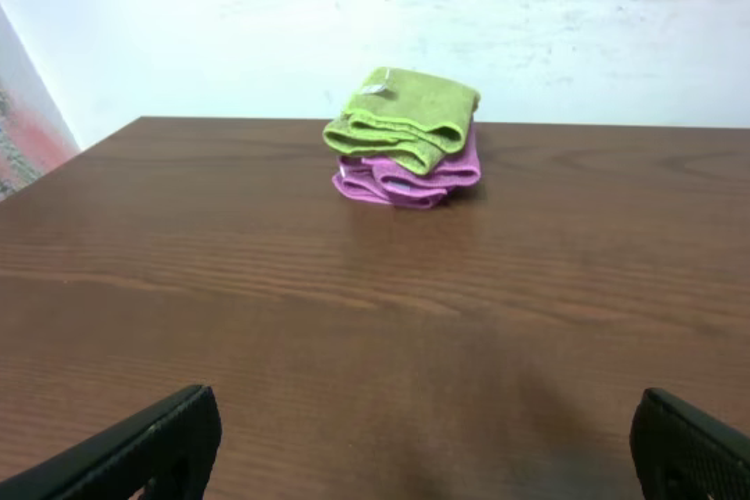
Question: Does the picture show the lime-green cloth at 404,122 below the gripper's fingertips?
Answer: no

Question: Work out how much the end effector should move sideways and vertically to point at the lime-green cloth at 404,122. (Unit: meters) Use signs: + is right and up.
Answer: [-0.015, +0.000]

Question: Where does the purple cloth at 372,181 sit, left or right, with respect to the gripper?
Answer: left

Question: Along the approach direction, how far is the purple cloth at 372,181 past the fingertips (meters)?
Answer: 0.342

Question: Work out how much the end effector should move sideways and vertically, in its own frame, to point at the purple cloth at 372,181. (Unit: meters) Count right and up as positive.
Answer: [-0.046, -0.057]

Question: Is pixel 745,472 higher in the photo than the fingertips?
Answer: no

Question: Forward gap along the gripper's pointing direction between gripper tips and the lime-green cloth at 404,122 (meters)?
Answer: 0.327

